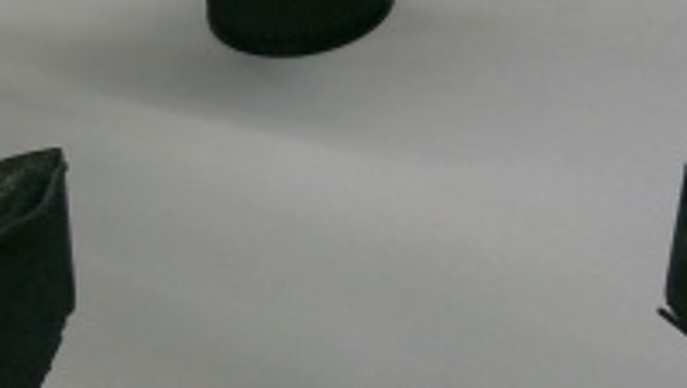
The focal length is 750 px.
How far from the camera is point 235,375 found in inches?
7.88

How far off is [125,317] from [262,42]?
0.129 m

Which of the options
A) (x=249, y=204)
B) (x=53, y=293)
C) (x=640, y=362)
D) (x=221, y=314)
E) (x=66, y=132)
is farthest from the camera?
(x=66, y=132)

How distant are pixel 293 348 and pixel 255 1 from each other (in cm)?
14.2

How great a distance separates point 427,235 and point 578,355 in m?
0.055

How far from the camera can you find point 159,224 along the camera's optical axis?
241 mm

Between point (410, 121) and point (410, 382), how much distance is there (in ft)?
0.333

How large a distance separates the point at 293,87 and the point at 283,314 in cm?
10.4

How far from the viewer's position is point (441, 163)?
0.815 feet

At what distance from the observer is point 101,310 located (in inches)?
8.62

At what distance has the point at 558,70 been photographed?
276 mm

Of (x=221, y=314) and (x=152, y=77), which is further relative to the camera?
(x=152, y=77)

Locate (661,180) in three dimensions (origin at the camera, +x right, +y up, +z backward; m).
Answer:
(0.097, 0.005, -0.233)

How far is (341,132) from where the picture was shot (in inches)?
10.41

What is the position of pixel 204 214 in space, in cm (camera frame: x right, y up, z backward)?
(-4.5, -0.6, -24.2)

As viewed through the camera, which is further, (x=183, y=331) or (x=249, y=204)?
(x=249, y=204)

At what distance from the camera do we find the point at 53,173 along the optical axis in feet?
0.276

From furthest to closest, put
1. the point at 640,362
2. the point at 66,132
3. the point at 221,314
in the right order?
the point at 66,132, the point at 221,314, the point at 640,362

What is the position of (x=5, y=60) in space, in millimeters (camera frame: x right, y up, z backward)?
(-151, 60, -321)

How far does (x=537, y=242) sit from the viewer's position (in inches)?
8.74

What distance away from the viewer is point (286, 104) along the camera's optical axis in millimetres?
278

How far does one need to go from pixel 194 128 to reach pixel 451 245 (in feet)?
0.353

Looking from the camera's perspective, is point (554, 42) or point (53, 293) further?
point (554, 42)
